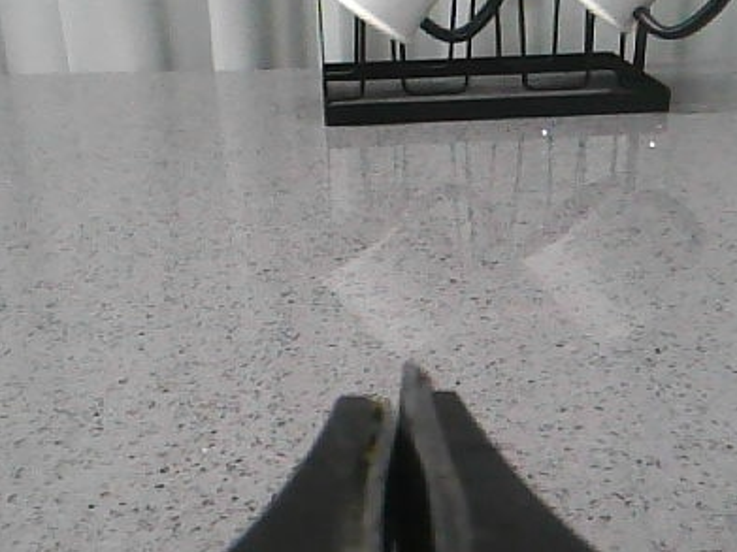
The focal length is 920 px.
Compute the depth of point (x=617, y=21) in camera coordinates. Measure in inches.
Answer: From the lens, point (x=617, y=21) is about 21.8in away.
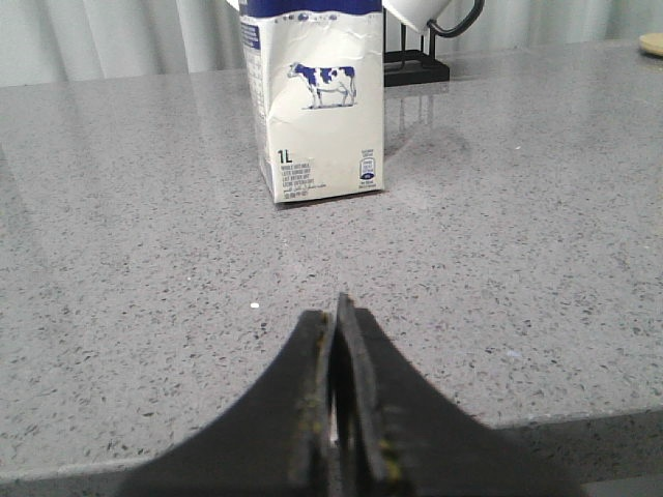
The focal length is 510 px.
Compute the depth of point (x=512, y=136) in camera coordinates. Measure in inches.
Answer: From the lens, point (x=512, y=136) is about 16.3in away.
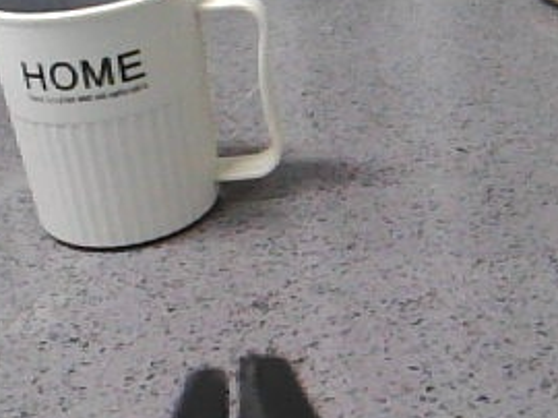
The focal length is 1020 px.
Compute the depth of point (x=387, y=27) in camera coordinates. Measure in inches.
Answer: From the lens, point (x=387, y=27) is about 23.1in away.
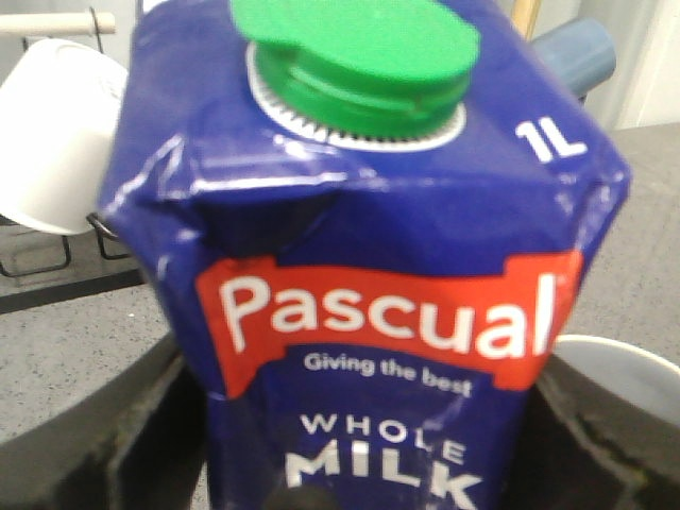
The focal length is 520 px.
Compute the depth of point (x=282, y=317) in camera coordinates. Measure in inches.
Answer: From the lens, point (x=282, y=317) is about 2.7in away.
